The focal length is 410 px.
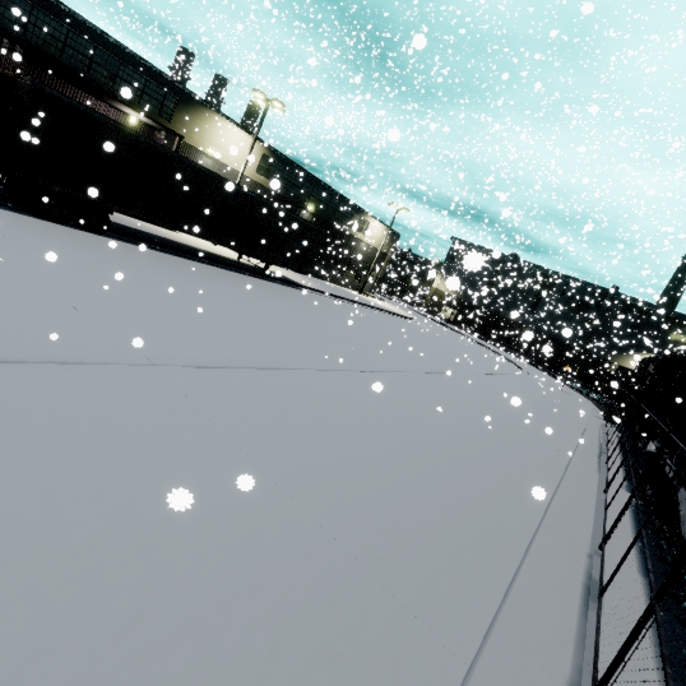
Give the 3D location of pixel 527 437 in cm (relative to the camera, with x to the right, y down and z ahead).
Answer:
(521, 266, 1179)

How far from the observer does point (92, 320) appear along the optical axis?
712 cm

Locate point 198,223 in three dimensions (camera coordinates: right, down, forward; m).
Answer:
(-6.29, -5.20, 17.35)

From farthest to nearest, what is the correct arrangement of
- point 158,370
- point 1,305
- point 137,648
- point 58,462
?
point 1,305 → point 158,370 → point 58,462 → point 137,648

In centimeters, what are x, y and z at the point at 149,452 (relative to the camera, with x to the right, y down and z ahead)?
(-190, 106, 403)

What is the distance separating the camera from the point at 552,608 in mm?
5155

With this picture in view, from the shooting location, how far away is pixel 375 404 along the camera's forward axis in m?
8.66

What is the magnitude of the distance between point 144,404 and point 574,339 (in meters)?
77.4

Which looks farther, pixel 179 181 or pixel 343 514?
pixel 179 181

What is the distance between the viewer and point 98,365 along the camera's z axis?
5187mm

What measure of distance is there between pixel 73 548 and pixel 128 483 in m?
0.77

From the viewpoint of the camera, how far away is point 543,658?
428 centimetres

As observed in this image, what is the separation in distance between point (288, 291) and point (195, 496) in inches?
740

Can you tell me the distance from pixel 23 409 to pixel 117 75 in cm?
2377

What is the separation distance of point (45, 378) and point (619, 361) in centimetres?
7831

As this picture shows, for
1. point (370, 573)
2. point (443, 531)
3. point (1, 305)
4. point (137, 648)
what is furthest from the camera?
point (1, 305)

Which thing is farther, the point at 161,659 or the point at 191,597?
the point at 191,597

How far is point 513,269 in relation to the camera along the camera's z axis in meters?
76.0

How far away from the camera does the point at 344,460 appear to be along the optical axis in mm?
5668

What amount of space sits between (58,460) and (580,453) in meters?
16.2

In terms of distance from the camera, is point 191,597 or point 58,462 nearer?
point 191,597

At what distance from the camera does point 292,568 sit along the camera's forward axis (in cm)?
347

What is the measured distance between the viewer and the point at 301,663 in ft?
9.01
